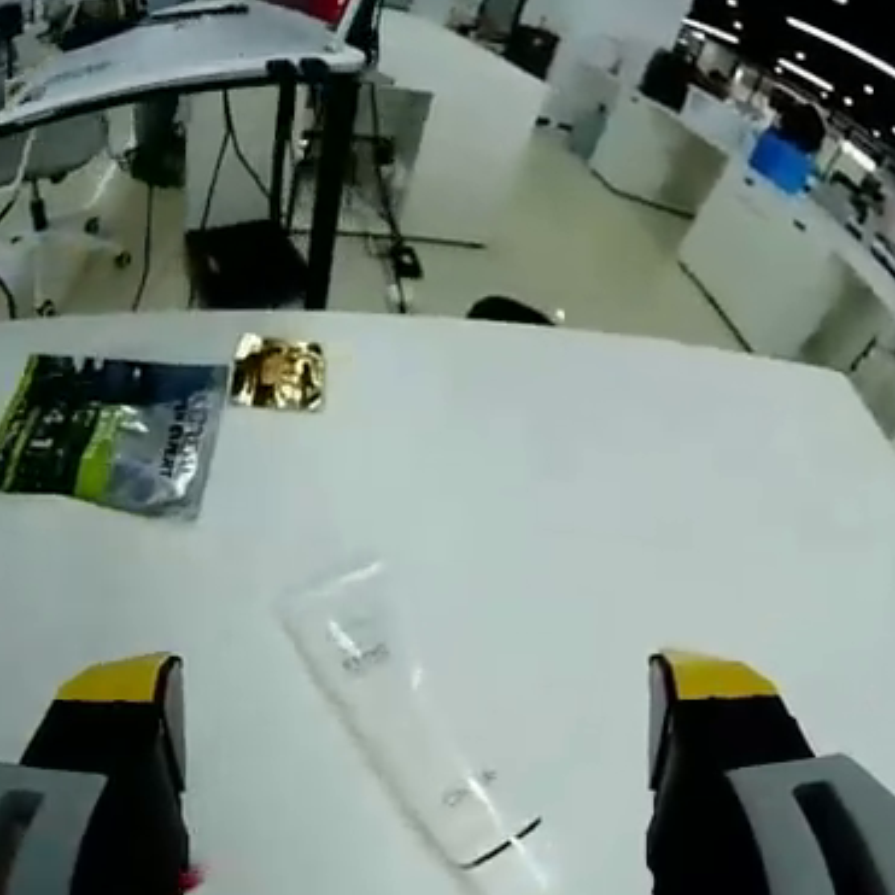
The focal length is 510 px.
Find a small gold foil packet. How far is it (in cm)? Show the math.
Pixel: (278, 375)
Edge pixels: (235, 369), (324, 377)
Size in pixels = √((324 - 235)² + (377 - 369)²) = 89 px
Actual size ≈ 6.2 cm
Distance from the camera = focal length × actual size / size in pixels = 510 × 6.2 / 89 = 35.5 cm
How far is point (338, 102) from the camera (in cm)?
48.2
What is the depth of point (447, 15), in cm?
364.2
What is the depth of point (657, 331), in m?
1.927
